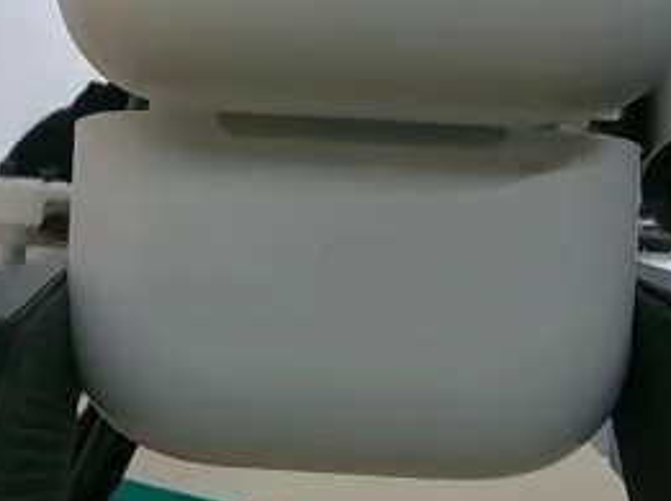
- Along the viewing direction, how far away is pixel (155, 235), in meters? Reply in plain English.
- Somewhere near 0.086 m.
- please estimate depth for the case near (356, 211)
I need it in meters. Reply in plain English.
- It's about 0.086 m away.
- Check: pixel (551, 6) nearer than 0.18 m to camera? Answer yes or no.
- yes
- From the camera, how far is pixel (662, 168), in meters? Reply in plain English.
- Maybe 0.340 m.
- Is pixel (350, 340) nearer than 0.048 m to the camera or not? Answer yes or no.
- no
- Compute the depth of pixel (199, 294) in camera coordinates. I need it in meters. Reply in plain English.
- 0.086 m.
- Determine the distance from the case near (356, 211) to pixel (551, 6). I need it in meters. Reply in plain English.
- Around 0.023 m.
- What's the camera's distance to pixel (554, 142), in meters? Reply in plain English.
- Its depth is about 0.087 m.
